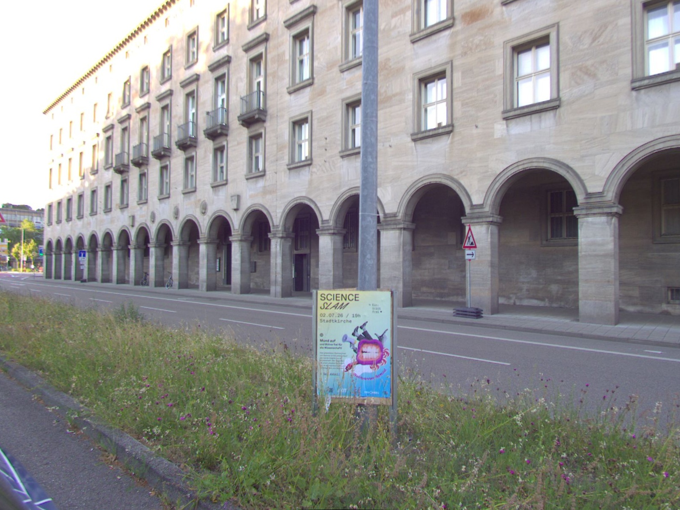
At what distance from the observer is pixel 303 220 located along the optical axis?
2597cm

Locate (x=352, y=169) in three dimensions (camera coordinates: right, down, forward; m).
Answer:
(0.56, -3.64, 18.57)

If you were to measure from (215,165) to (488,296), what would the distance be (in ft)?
61.8

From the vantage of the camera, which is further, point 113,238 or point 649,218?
point 113,238

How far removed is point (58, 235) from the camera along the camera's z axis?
48174 millimetres

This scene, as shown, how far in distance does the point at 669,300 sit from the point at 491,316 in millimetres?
5794

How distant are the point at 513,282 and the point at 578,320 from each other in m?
4.44

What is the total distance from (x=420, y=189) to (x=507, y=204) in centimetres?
394

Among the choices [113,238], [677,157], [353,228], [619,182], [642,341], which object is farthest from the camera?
[113,238]

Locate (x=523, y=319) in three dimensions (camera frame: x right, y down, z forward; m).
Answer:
(5.76, 1.97, 13.24)

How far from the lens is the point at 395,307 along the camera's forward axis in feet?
55.5

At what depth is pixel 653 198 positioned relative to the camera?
14101 millimetres

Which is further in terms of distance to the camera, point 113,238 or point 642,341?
point 113,238

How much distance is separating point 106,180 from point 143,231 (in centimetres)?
839

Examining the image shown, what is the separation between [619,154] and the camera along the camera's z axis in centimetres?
1185

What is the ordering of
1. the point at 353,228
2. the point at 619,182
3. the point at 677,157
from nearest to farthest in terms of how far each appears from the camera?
1. the point at 619,182
2. the point at 677,157
3. the point at 353,228

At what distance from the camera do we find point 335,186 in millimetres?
19286

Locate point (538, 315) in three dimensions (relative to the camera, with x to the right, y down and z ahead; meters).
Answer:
(6.67, 1.98, 14.21)

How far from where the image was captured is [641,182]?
1437 centimetres

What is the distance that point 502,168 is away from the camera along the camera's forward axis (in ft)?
46.3

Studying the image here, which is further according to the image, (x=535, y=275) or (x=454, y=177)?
(x=535, y=275)

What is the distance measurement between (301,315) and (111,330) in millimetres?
7685

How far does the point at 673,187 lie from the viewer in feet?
46.0
